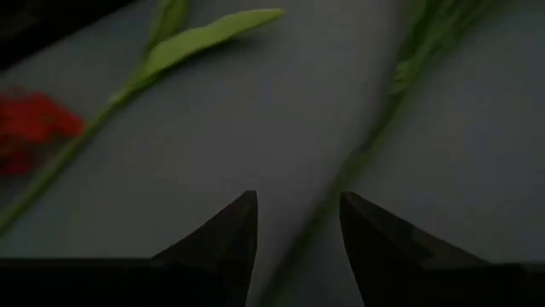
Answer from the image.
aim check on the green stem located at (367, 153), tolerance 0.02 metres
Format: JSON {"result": false}
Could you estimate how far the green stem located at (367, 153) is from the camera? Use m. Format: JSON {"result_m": 0.126}
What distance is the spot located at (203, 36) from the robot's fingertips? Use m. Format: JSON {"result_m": 0.112}
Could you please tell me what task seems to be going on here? The gripper seems to be reaching to pick up a flower stem from a grey surface.
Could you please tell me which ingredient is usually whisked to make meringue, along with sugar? Egg whites
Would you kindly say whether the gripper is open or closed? It is open.
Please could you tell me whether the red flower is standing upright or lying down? The red flower is lying down on its side.
